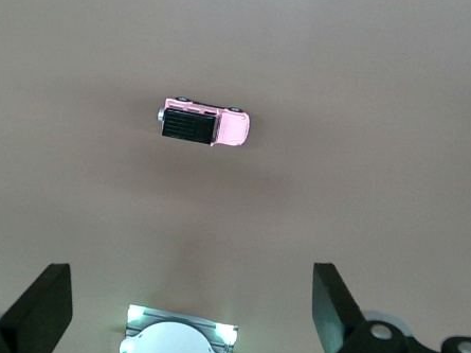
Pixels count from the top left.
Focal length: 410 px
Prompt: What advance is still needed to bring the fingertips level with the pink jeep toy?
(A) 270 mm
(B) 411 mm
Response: (B) 411 mm

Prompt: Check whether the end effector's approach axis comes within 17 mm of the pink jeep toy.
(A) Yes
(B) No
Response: (B) No

